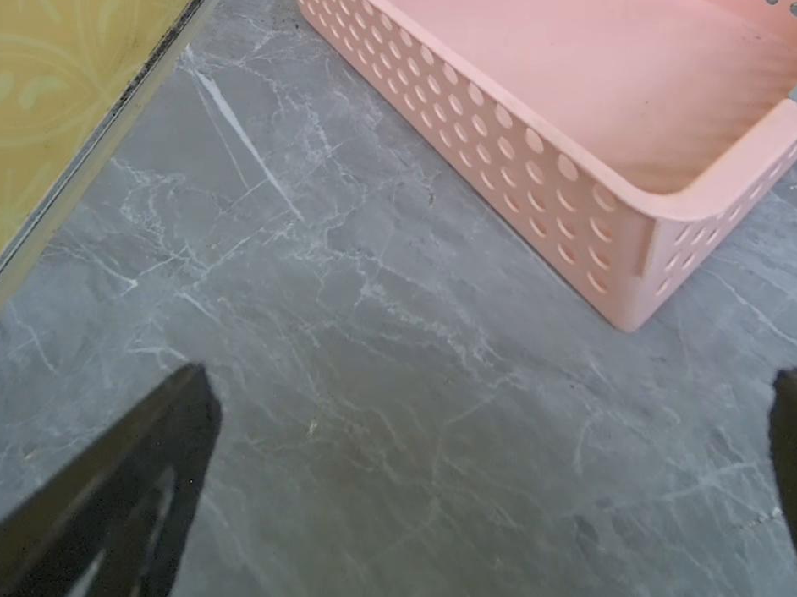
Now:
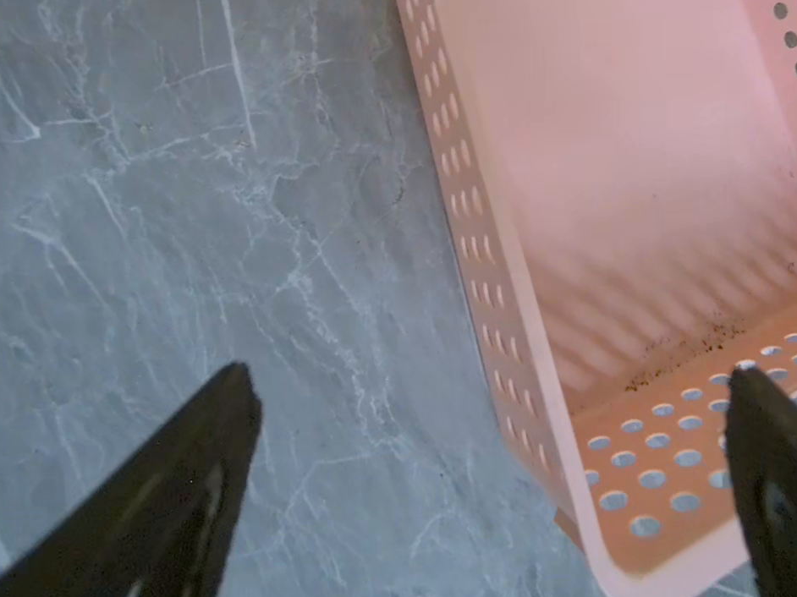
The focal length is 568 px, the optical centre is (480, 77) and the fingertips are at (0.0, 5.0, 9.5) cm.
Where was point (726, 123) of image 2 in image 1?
[673, 33]
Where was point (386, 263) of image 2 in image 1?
[440, 247]
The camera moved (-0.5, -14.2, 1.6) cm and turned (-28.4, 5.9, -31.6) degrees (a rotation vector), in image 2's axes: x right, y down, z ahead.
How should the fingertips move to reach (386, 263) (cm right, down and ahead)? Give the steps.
Same point in image 1: (440, 247)
Lens distortion: small
Without the rotation = (440, 247) rotated by (28.4, -5.9, 31.6) degrees = (376, -90)
Disparity in y = -90 - 263 = -353 px
Pixels from centre = -90 - 77 = -167 px
Depth = (focal length · move down - pixels from centre · move ahead) / disparity = (568 · (-14.2) - (-167) · 1.6) / (-353) = (-8065.6 - (-267.2)) / (-353) = -7798.4 / (-353) = 22.1 cm
Right of the camera ≈ -3.7 cm
Down from the camera ≈ 6.8 cm
From the fingertips = (right, down, depth) - fingertips = (-3.7, 6.8, 22.1) - (0.0, 5.0, 9.5) = (-3.7, 1.8, 12.6) cm
Between the fingers? no
